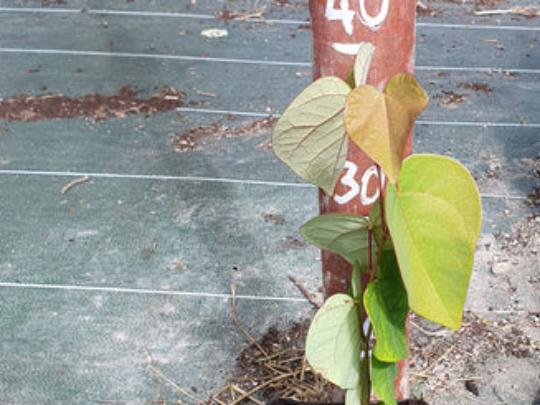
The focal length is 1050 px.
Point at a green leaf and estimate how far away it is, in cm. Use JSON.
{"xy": [435, 233], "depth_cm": 46.0}
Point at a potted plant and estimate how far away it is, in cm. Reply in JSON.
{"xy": [357, 346], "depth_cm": 56.5}
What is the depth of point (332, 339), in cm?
55.3
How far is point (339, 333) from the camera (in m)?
0.56
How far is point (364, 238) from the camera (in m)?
0.55
